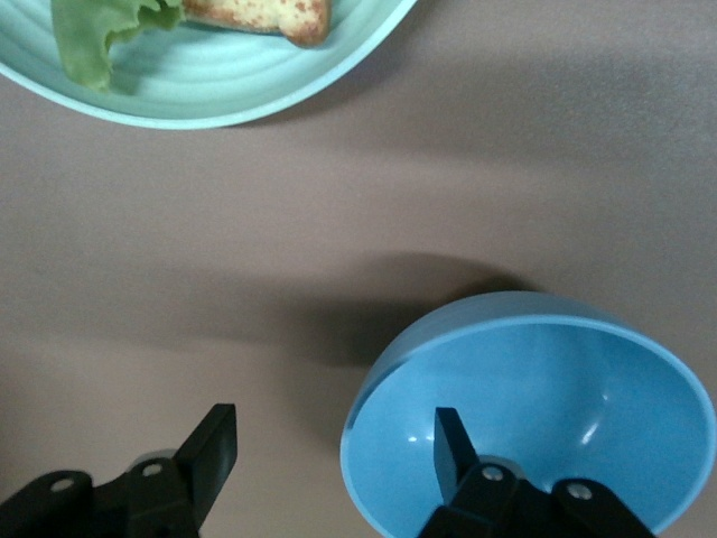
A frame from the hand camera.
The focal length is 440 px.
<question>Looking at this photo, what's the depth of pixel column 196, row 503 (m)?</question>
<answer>Roughly 0.118 m.</answer>
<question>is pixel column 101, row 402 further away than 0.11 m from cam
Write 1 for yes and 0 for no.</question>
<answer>1</answer>
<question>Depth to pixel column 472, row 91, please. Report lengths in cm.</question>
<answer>Roughly 15.9 cm.</answer>
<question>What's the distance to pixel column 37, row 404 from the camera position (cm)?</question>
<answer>Roughly 24.0 cm.</answer>
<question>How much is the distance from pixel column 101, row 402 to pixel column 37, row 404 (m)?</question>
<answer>Roughly 0.038 m.</answer>
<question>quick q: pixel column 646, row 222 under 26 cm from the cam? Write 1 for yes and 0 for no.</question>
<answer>1</answer>
